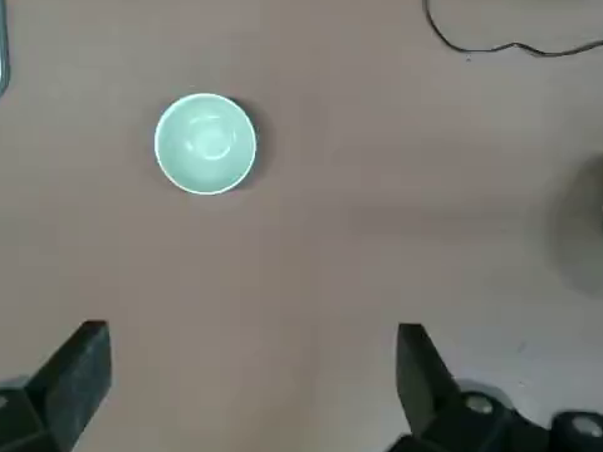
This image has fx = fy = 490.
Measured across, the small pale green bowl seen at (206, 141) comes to 124 mm.
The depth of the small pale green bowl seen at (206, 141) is 622 mm.
